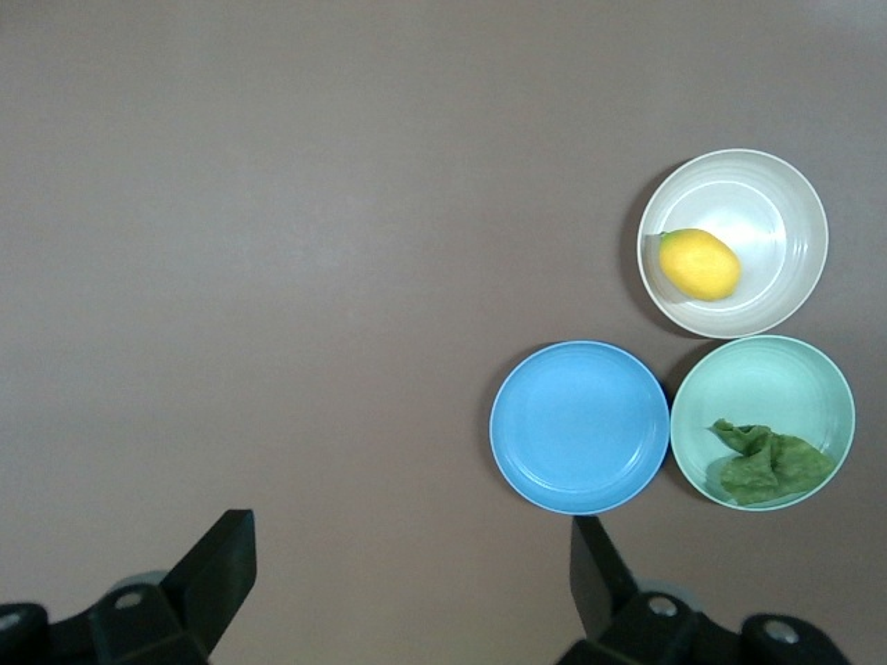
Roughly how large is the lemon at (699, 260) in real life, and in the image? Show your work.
Actual size ≈ 7.1 cm
Edges: (699, 229), (699, 298)
Apparent size = 298 - 229 = 69 px
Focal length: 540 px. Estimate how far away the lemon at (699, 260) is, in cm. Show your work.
Depth = focal length * actual size / apparent size = 540 * 7.1 / 69 = 55.6 cm
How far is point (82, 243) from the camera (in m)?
0.62
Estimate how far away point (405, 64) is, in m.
0.58
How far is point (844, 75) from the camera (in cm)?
56.0
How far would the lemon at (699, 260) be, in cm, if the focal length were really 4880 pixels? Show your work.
Depth = focal length * actual size / apparent size = 4880 * 7.1 / 69 = 502.1 cm
